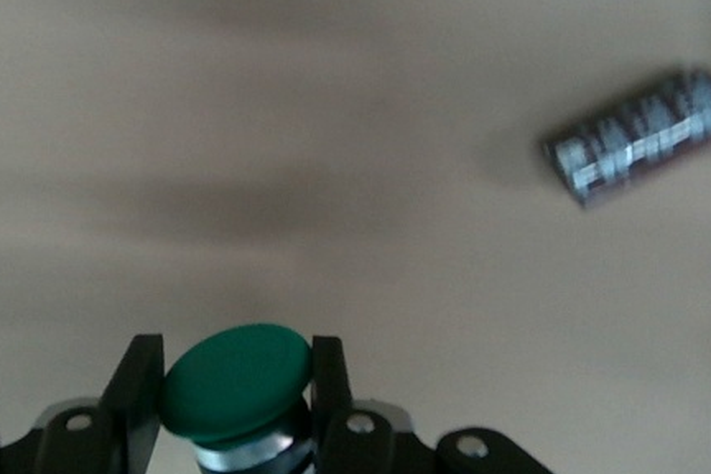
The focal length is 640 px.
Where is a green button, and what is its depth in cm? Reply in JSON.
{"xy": [236, 381], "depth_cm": 14.6}
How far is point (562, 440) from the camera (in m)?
0.330
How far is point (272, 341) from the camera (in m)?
0.155
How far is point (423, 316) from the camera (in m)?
0.294
